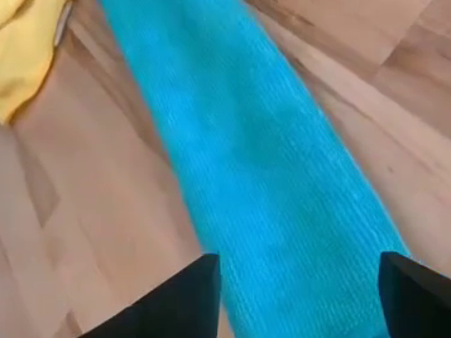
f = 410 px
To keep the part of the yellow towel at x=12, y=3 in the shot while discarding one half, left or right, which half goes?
right
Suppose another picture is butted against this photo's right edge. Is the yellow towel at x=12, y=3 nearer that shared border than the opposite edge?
no
